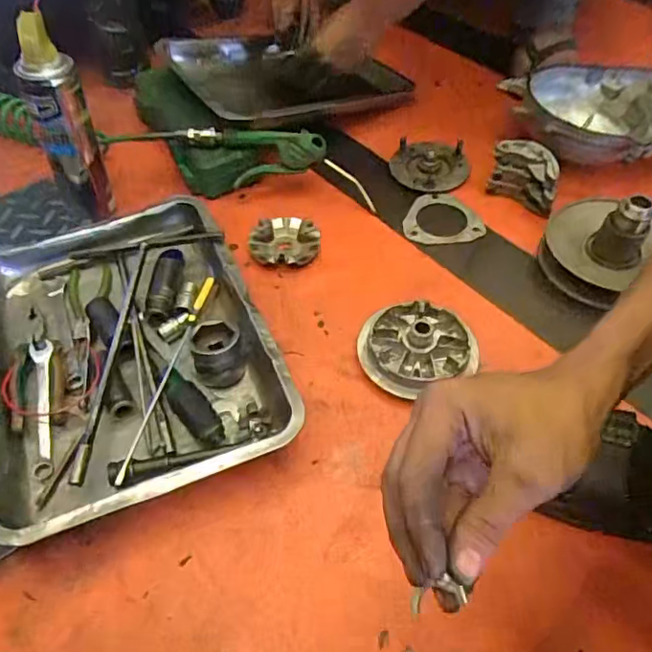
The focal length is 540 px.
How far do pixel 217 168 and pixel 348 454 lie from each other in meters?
0.45

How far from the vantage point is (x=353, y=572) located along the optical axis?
17.89 inches

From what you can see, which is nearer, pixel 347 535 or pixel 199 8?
pixel 347 535

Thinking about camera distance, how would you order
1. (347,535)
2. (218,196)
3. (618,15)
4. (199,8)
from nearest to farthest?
(347,535) → (218,196) → (618,15) → (199,8)

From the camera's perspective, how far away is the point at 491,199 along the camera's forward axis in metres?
0.76

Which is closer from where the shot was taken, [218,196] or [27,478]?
[27,478]

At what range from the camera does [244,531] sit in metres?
0.47

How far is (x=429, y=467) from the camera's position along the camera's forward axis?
24.6 centimetres

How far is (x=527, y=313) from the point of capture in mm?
652

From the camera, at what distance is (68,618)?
431mm

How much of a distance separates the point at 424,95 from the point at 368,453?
669 mm

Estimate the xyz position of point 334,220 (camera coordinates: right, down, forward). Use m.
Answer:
(0.011, -0.137, 0.725)

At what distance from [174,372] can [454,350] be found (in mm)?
293

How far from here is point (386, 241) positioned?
0.71 metres

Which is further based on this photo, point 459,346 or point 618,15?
point 618,15

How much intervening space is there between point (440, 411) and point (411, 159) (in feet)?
2.02

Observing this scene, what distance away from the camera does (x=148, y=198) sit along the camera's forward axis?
836mm

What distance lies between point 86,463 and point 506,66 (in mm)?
920

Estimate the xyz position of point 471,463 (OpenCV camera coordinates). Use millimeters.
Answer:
(74, 71, 280)

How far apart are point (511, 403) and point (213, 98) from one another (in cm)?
85.2

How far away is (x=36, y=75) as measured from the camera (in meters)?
0.60

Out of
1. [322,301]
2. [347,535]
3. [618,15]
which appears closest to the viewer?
[347,535]

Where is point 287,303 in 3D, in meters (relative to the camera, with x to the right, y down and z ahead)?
(-0.046, -0.026, 0.645)
